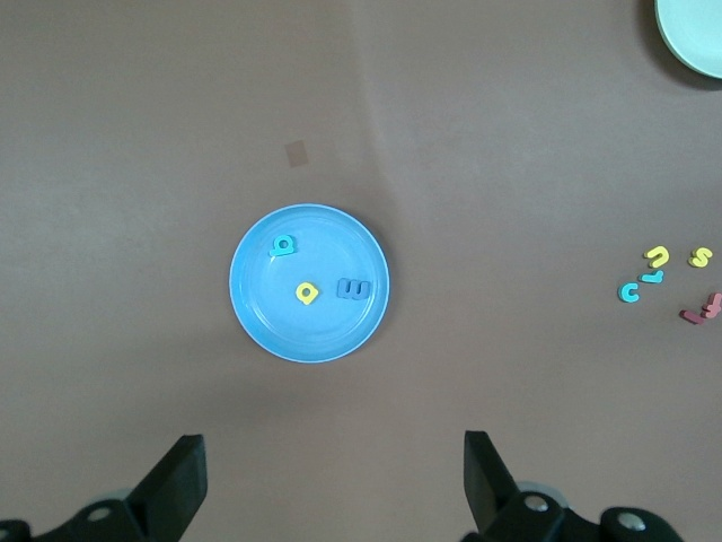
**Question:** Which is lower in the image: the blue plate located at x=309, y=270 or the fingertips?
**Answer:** the fingertips

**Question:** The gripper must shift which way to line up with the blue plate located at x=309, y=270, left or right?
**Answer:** left

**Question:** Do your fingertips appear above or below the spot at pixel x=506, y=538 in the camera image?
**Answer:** above

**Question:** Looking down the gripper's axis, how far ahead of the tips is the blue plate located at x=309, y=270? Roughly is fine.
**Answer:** 0.40 m

